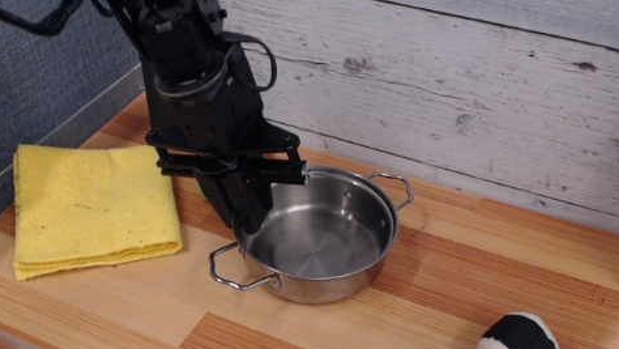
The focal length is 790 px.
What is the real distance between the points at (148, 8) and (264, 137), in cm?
9.1
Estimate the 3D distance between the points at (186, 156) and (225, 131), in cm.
5.5
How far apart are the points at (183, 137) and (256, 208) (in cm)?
6.0
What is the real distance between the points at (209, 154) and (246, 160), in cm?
2.1
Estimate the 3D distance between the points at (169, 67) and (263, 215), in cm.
11.7
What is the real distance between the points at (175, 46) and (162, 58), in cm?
1.0
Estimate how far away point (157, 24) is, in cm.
39.9
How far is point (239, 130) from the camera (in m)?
0.454
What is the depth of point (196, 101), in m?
0.427
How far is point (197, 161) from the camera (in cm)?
47.2
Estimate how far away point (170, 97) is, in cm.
42.0
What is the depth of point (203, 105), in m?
0.427
